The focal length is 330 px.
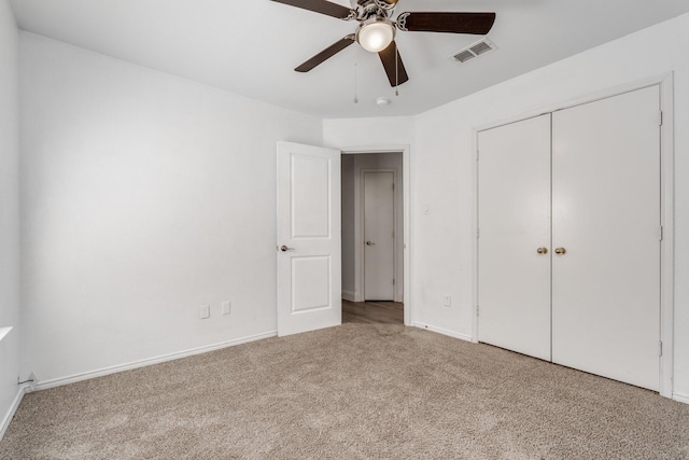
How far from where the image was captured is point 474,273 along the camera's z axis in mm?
3248

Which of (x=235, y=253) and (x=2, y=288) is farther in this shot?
(x=235, y=253)

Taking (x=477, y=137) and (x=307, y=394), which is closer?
(x=307, y=394)

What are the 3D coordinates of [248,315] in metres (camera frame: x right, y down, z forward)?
(-0.96, 0.84, 3.29)

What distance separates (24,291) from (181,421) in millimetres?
1430

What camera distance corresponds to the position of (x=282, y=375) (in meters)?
2.51

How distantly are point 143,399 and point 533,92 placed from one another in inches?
148

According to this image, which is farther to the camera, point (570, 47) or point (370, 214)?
point (370, 214)

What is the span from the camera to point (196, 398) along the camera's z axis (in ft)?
7.13

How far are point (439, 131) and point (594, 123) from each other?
141cm

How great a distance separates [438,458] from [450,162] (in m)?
2.70

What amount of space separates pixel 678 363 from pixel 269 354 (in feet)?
9.58

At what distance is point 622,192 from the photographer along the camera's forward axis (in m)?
2.36

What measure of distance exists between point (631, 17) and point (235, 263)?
350 centimetres

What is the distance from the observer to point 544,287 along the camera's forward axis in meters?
2.77

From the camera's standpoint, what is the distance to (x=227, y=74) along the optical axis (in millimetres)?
2846

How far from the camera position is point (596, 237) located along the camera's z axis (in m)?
2.48

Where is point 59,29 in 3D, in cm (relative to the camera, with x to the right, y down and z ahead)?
(-190, -134, 221)

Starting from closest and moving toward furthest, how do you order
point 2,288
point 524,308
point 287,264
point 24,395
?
point 2,288 < point 24,395 < point 524,308 < point 287,264

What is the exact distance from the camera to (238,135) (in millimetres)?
3246

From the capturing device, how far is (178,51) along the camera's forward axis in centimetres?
246

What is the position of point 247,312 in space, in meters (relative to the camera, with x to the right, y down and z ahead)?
(-0.96, 0.82, 3.28)

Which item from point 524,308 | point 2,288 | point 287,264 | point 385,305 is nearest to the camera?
point 2,288
